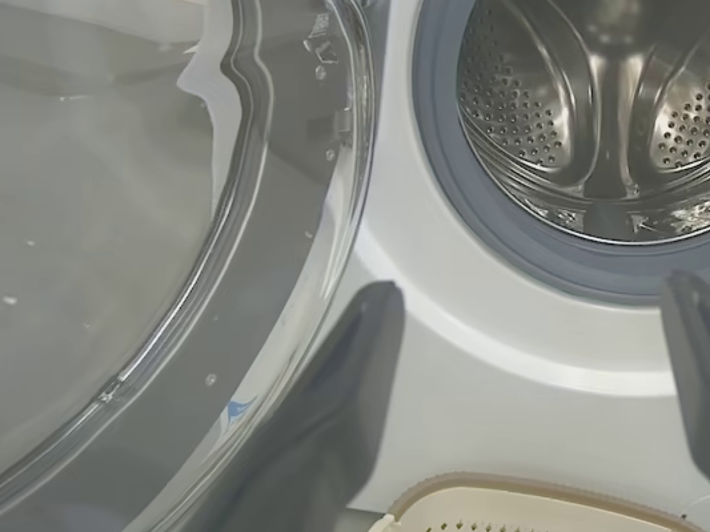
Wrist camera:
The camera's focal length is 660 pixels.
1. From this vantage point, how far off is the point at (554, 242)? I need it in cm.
about 47.8 centimeters
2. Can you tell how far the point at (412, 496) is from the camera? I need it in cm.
about 52.9 centimeters
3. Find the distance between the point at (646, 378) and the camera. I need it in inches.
about 19.9 inches
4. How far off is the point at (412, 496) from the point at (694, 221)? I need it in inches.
about 11.7 inches
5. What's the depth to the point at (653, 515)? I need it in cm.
about 51.1 centimeters
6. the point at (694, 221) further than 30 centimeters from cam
yes
